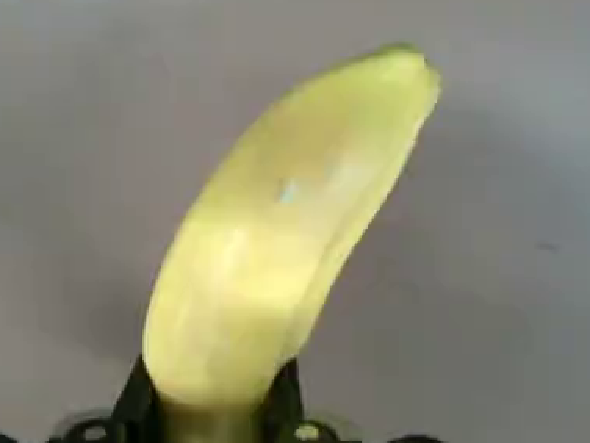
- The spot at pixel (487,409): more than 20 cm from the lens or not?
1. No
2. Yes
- 2
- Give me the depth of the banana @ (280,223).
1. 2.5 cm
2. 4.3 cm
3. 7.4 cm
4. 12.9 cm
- 4
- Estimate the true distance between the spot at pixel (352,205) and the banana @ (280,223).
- 1.6 cm
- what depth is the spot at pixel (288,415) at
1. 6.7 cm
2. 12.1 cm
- 2
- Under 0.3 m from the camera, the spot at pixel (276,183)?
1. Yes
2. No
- 1
